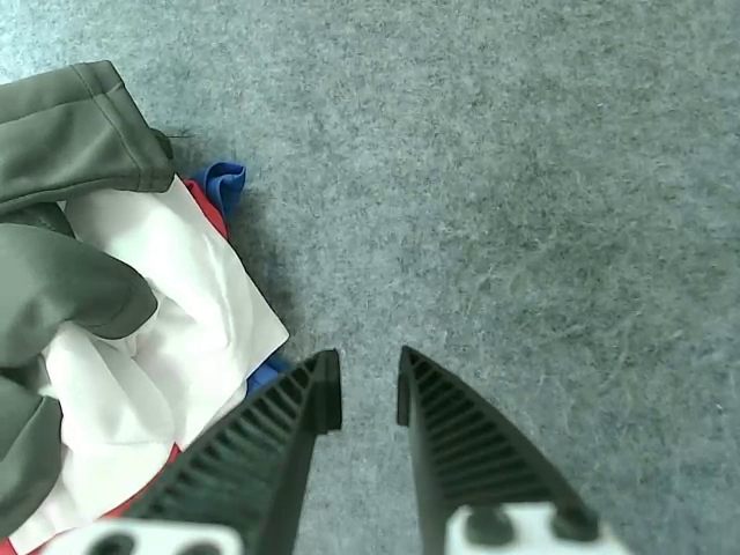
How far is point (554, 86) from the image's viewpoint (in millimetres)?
300

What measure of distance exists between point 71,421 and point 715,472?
303 millimetres

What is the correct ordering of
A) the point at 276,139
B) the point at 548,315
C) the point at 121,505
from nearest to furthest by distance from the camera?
the point at 121,505 < the point at 548,315 < the point at 276,139

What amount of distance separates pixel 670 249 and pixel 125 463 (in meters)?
0.287

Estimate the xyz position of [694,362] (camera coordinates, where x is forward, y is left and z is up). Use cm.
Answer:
(27.4, -17.1, -4.4)

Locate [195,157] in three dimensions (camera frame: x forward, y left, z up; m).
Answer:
(0.316, 0.104, 0.073)

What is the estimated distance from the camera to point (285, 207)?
0.305 meters

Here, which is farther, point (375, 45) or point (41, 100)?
point (375, 45)

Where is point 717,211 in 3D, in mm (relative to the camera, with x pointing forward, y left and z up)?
(283, -189, 37)

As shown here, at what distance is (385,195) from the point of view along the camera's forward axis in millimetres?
301

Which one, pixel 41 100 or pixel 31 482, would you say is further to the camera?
pixel 41 100

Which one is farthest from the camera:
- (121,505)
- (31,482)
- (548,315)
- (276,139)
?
(276,139)

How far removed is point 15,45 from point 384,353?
310 mm

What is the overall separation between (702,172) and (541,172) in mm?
85

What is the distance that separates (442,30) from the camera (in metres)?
0.310

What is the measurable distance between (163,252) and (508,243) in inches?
7.06

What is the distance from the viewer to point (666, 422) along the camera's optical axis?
0.893ft

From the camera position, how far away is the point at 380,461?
0.283 metres

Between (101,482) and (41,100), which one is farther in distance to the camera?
(41,100)

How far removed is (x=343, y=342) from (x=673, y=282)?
181mm

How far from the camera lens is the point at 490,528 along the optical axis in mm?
71

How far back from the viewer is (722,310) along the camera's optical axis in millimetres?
276

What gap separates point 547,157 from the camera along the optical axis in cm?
29.5
